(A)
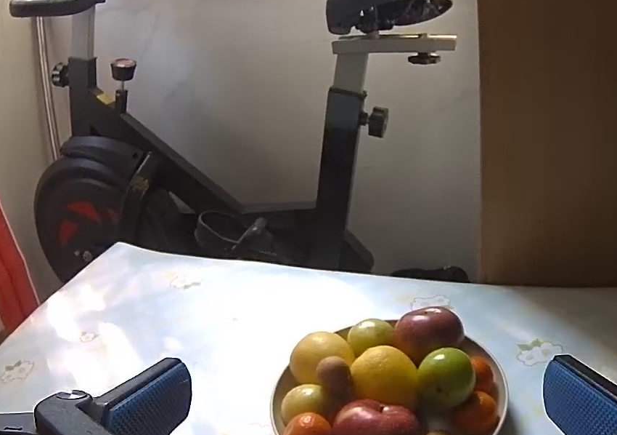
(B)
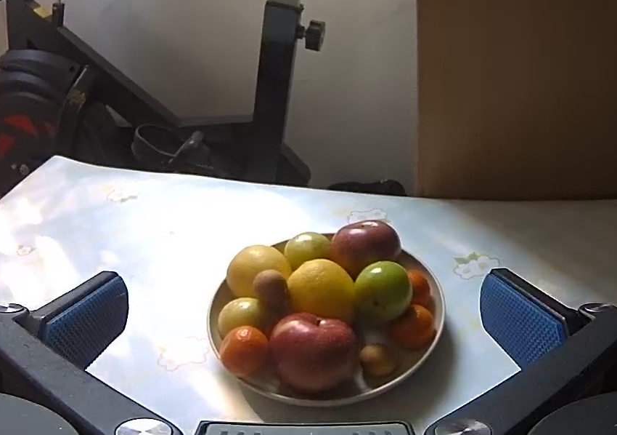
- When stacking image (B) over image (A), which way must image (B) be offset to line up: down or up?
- down
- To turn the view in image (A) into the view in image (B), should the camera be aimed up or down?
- down
